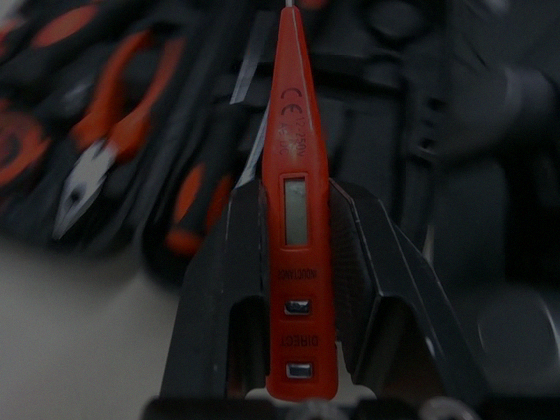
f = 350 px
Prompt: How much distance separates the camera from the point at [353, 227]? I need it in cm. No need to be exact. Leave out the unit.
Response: 7

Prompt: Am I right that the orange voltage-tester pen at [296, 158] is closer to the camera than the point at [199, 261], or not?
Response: no

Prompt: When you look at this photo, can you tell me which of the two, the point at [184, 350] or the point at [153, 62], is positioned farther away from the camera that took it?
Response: point at [153, 62]

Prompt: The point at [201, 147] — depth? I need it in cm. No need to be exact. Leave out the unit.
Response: 17

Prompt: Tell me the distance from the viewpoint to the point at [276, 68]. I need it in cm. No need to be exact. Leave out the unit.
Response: 10

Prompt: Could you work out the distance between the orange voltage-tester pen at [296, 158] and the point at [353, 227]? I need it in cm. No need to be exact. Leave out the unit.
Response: 3

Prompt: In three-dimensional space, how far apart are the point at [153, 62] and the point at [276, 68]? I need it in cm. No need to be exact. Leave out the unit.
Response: 12

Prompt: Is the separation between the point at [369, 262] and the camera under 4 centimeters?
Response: no

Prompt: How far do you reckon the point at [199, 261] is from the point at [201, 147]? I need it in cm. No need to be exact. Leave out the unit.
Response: 12

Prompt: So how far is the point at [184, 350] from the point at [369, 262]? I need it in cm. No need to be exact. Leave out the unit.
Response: 3

